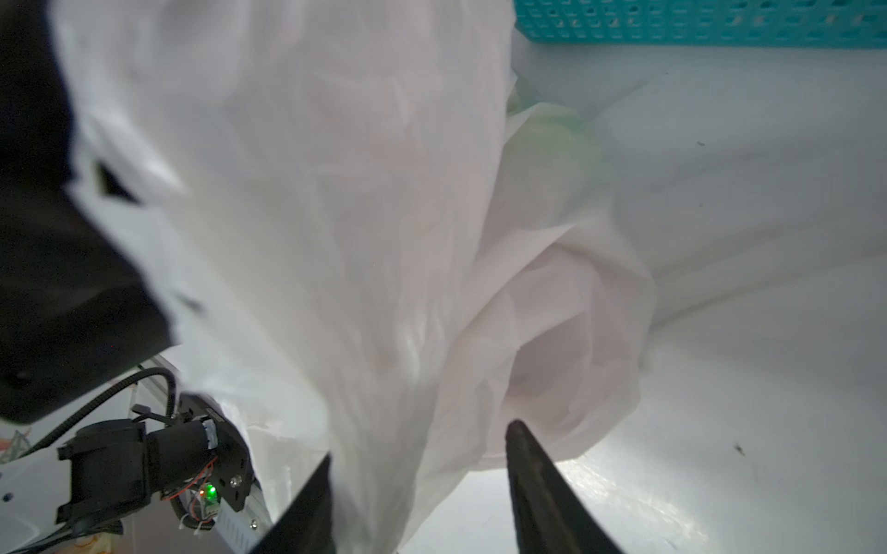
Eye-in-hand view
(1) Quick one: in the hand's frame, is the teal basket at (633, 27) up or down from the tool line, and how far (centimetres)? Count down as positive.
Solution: -11.9
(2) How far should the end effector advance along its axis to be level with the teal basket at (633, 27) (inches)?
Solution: 5.8
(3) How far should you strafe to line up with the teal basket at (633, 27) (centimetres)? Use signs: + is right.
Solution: +11.5
